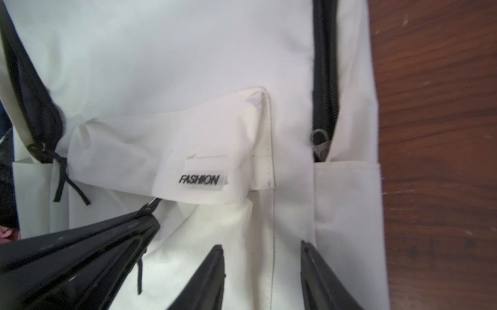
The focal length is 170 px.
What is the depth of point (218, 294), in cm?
8.9
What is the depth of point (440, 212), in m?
0.100
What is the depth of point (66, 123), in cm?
23.0
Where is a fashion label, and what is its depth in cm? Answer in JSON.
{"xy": [204, 177], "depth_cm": 12.8}
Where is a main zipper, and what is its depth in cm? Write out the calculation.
Position in the image: (323, 93)
Edges: (313, 80), (337, 81)
Span in the image = √((337 - 313)² + (81 - 80)²) = 24 px
Real span ≈ 1.4 cm
Depth = focal length × real span / span in the image = 170 × 1.4 / 24 = 9.9 cm
